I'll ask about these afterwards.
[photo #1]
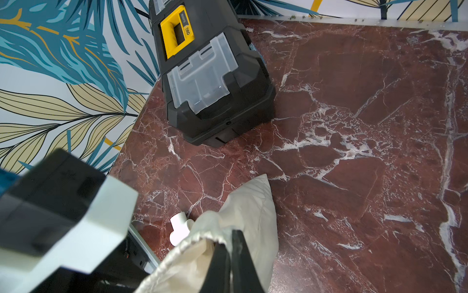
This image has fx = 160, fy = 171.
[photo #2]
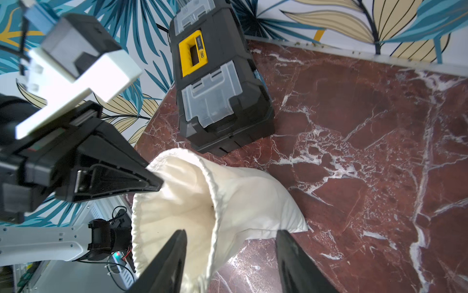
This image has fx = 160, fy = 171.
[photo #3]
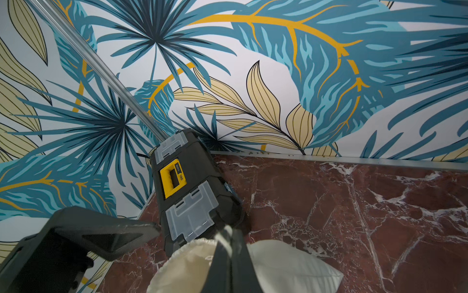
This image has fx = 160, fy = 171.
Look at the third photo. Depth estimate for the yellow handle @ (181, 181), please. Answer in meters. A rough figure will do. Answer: 0.48 metres
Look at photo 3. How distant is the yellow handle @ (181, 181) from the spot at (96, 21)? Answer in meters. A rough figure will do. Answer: 0.52 metres
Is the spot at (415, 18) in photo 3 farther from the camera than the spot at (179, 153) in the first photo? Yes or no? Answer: No
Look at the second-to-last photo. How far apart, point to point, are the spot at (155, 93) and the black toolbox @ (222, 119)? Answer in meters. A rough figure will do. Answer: 0.54 metres
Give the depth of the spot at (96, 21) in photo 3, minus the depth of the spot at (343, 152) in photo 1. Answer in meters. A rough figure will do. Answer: 0.15 metres
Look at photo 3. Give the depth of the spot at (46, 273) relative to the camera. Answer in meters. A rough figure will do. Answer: 0.13 metres
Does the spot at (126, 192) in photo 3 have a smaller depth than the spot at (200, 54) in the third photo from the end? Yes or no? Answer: No
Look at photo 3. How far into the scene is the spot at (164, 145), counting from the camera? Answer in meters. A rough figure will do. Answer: 0.62 metres
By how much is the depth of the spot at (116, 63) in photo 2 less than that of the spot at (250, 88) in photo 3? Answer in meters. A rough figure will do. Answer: 0.39 metres
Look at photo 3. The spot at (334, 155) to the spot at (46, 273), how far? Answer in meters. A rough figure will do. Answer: 0.67 metres
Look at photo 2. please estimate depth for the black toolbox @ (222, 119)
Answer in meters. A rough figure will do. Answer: 0.33 metres
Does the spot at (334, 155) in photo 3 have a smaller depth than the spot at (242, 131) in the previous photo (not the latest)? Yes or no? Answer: No
